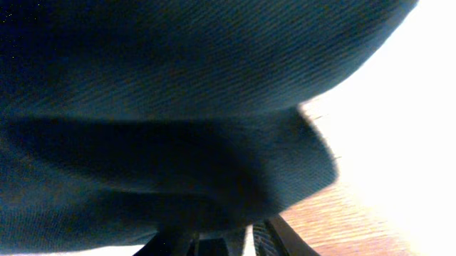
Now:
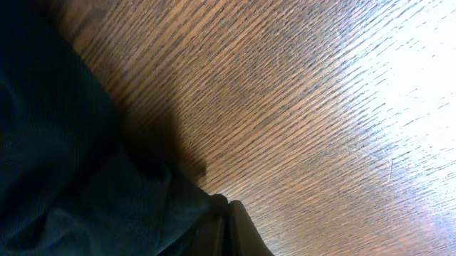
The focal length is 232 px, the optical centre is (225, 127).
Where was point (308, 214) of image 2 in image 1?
out of view
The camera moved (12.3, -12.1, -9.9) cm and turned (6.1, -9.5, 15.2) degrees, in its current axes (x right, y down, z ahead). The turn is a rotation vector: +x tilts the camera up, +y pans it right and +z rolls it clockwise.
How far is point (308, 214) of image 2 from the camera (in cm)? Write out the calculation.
Match in image 1: out of view, so can't triangulate
Depth by eye ≈ 12.3 cm
